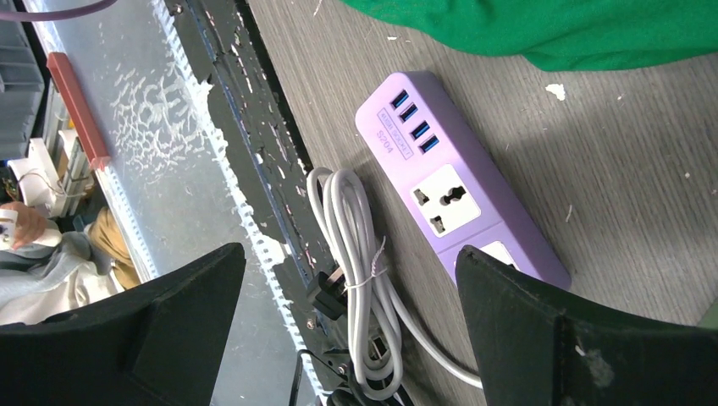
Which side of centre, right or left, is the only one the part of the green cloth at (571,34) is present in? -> right
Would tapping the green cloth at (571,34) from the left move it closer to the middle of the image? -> no
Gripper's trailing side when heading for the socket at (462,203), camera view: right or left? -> left
